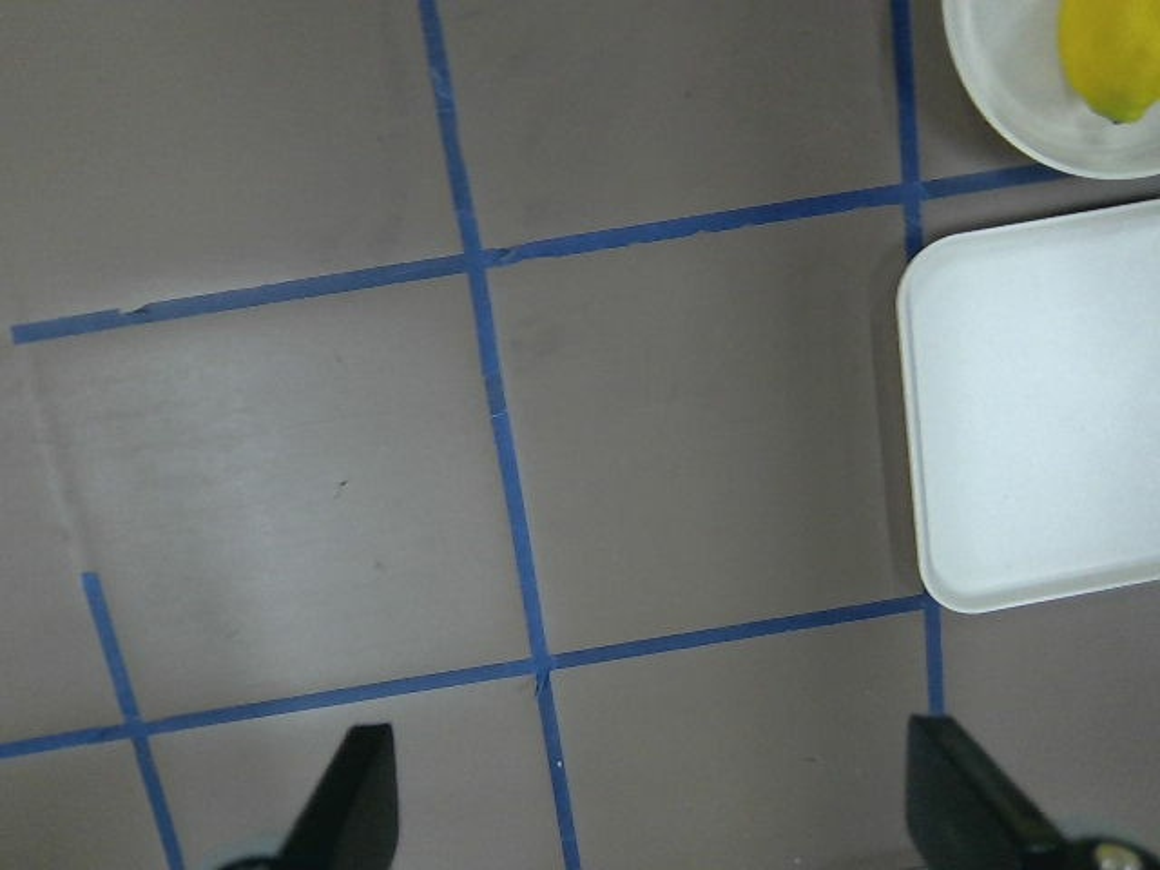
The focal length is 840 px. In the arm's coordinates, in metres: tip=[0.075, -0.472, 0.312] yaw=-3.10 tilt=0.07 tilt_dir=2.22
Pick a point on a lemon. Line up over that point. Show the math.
Lemon: at (1110, 37)
Where the gripper would land: (583, 443)
Offset right in the image ≈ 0.246 m
Offset up in the image ≈ 0.195 m
Image right, in the arm's axes = (cos(yaw), sin(yaw)) = (cos(-3.10), sin(-3.10)) = (-0.999, -0.042)
Image up, in the arm's axes = (-sin(yaw), cos(yaw)) = (0.042, -0.999)
Move = offset right * image right + offset up * image up = 0.246 * (-0.999, -0.042) + 0.195 * (0.042, -0.999) = (-0.238, -0.205) m
New position = tip + move = (0.075, -0.472) + (-0.238, -0.205) = (-0.163, -0.677) m
Length of the move = sqrt((-0.238)^2 + (-0.205)^2) = 0.314 m
Already lined up (within 0.02 m)? 0.314 >= 0.02, so no
